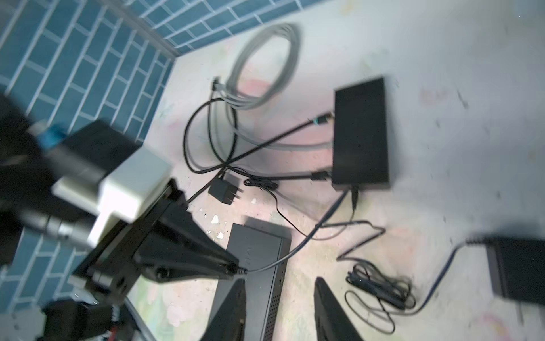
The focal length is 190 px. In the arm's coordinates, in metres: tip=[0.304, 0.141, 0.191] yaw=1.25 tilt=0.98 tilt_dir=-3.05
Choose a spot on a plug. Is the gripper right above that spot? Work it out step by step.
Plug: at (222, 189)
Going straight down, the gripper lands at: (350, 273)
Gap right in the image ≈ -0.207 m
Gap up in the image ≈ 0.130 m
Image right, in the arm's axes = (cos(yaw), sin(yaw)) = (cos(1.25), sin(1.25)) = (0.315, 0.949)
Image up, in the arm's axes = (-sin(yaw), cos(yaw)) = (-0.949, 0.315)
Move = gap right · image right + gap up · image up = -0.207 · (0.315, 0.949) + 0.130 · (-0.949, 0.315) = (-0.189, -0.155) m
New position = tip + move = (0.304, 0.141) + (-0.189, -0.155) = (0.115, -0.014) m
Distance to move = √((-0.189)² + (-0.155)²) = 0.244 m
Lined up (within 0.02 m)? 0.244 ≥ 0.02, so no
